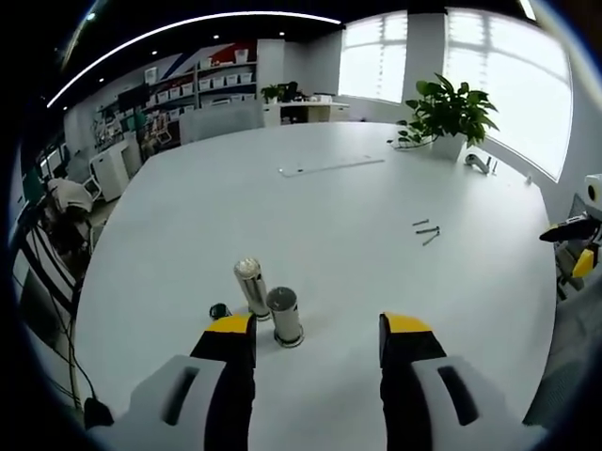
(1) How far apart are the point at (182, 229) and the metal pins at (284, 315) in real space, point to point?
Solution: roughly 0.242 m
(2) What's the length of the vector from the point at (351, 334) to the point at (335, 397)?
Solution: Close to 0.061 m.
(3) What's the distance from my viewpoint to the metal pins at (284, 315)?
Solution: 0.116 m from the camera.
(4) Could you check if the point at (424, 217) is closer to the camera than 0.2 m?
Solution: Nope.
